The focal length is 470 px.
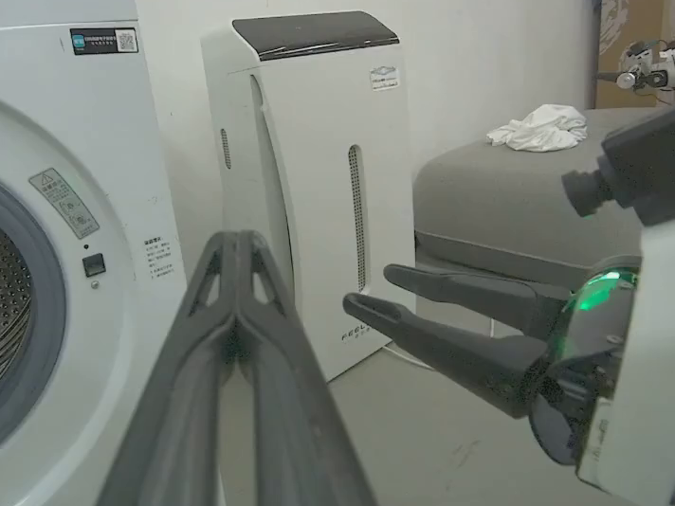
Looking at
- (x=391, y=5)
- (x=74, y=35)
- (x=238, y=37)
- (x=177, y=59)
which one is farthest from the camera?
(x=391, y=5)

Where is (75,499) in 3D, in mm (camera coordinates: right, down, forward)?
(-293, 281, 490)

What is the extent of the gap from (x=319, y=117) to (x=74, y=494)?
0.663m

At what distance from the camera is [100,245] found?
0.461 metres

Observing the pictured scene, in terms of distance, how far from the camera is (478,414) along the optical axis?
3.112 feet

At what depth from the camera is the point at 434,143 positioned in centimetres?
158.5

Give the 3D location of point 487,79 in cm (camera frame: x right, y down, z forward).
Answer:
(51.7, -61.1, 169.9)

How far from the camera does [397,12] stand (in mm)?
1329

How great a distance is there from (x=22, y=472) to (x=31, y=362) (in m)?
0.121

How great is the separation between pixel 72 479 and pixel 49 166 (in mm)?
348

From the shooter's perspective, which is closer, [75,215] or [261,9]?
[75,215]

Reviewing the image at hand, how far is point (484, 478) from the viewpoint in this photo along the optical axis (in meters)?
0.817

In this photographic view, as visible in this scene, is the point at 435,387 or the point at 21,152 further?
the point at 435,387

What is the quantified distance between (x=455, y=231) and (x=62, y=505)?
1.253 meters

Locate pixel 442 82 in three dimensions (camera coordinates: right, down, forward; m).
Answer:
(0.330, -0.549, 1.540)

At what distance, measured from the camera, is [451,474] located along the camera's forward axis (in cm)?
82.4

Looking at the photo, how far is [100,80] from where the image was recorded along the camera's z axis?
0.406 metres

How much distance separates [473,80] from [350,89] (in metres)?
0.953

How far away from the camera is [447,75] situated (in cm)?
155.0

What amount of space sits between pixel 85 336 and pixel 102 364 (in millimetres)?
40

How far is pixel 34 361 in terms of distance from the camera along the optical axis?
441 millimetres

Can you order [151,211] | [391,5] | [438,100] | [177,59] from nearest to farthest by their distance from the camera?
[151,211] → [177,59] → [391,5] → [438,100]

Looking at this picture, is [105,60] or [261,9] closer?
[105,60]
